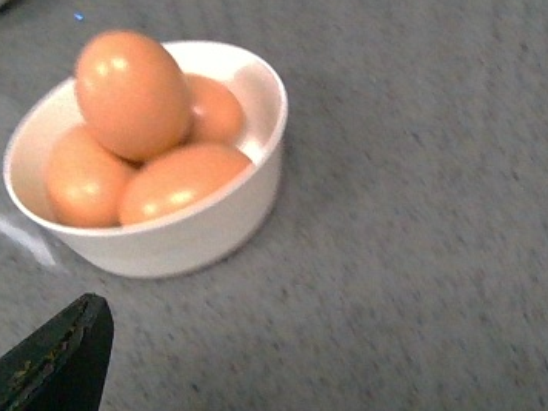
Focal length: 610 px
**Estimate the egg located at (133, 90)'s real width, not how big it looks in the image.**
Approximately 0.041 m

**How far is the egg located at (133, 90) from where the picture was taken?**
Approximately 0.227 m

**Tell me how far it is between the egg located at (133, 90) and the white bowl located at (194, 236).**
Approximately 0.059 m

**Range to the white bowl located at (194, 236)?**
Approximately 0.230 m

